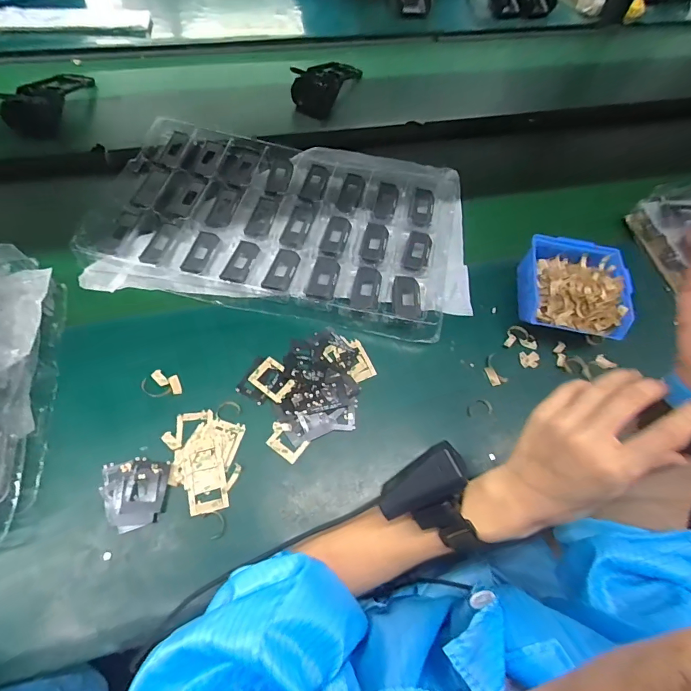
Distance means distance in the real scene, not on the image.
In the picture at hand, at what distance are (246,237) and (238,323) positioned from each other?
0.148m

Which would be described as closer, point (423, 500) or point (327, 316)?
point (423, 500)

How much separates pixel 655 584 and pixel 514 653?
134 mm

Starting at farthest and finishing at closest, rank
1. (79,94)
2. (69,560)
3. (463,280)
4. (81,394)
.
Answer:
(79,94), (463,280), (81,394), (69,560)

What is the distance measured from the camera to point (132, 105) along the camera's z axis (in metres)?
0.828

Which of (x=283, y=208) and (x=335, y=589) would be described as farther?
(x=283, y=208)

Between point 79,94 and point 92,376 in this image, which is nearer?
point 92,376

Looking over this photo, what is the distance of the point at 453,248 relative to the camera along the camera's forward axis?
0.616 m

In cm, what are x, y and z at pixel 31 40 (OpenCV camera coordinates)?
(-65.9, -64.0, 84.6)

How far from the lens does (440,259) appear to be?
0.587m

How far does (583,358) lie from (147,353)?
1.880 ft

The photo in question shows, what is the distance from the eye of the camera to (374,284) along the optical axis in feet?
1.844

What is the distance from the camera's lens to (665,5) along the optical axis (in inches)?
45.30

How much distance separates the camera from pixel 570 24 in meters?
1.165

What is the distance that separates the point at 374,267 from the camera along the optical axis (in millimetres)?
576

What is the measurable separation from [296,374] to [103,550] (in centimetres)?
26.5

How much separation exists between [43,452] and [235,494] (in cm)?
21.5

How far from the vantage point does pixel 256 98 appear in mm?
806

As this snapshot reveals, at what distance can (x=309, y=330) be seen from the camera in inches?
21.05

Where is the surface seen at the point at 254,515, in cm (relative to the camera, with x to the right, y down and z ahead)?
(-9.8, 18.1, 43.1)

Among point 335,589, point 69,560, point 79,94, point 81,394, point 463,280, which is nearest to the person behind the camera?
point 335,589

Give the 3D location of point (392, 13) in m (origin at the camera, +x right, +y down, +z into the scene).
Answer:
(0.123, -0.878, 1.066)

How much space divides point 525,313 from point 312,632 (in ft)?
1.533
